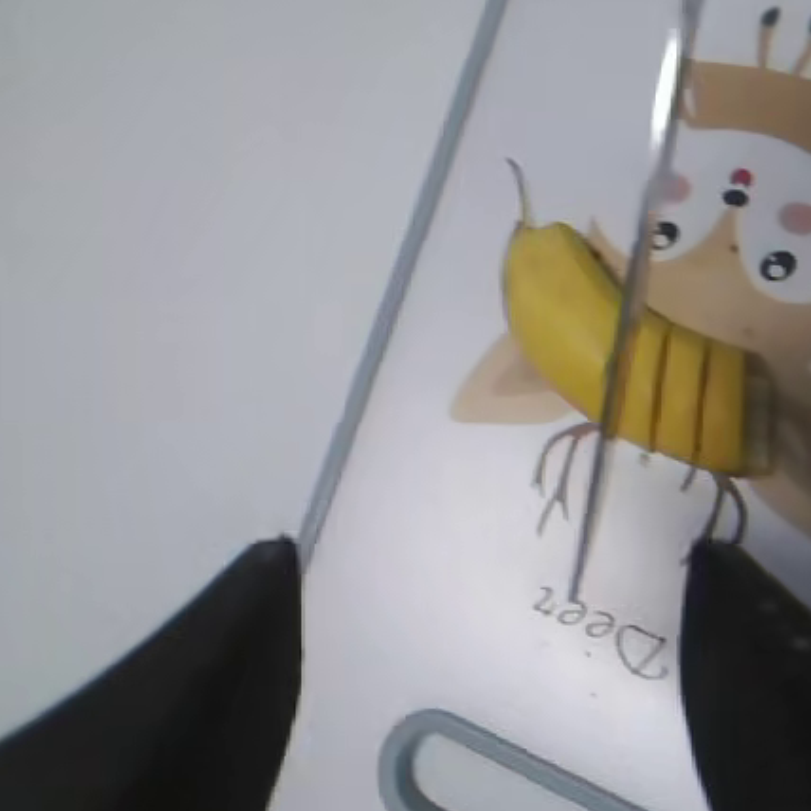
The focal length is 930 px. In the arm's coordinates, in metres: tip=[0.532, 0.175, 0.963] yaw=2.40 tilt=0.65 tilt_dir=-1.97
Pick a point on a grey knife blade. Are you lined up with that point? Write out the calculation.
Grey knife blade: at (679, 46)
Going straight down, the gripper lands at: (624, 610)
Error right in the image ≈ 0.024 m
Error up in the image ≈ 0.179 m
Image right, in the arm's axes = (cos(yaw), sin(yaw)) = (cos(2.40), sin(2.40)) = (-0.737, 0.675)
Image up, in the arm's axes = (-sin(yaw), cos(yaw)) = (-0.675, -0.737)
Move = error right × image right + error up × image up = 0.024 × (-0.737, 0.675) + 0.179 × (-0.675, -0.737) = (-0.139, -0.116) m
Goal = tip + move = (0.532, 0.175) + (-0.139, -0.116) = (0.393, 0.059) m
Length of the move = √((-0.139)² + (-0.116)²) = 0.181 m
Lined up (within 0.02 m)? 0.181 ≥ 0.02, so no
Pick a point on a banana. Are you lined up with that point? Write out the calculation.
Banana: at (569, 321)
Going straight down, the gripper lands at: (624, 610)
Error right in the image ≈ -0.011 m
Error up in the image ≈ 0.083 m
Image right, in the arm's axes = (cos(yaw), sin(yaw)) = (cos(2.40), sin(2.40)) = (-0.737, 0.675)
Image up, in the arm's axes = (-sin(yaw), cos(yaw)) = (-0.675, -0.737)
Move = error right × image right + error up × image up = -0.011 × (-0.737, 0.675) + 0.083 × (-0.675, -0.737) = (-0.048, -0.069) m
Goal = tip + move = (0.532, 0.175) + (-0.048, -0.069) = (0.484, 0.106) m
Length of the move = √((-0.048)² + (-0.069)²) = 0.084 m
Lined up (within 0.02 m)? 0.084 ≥ 0.02, so no
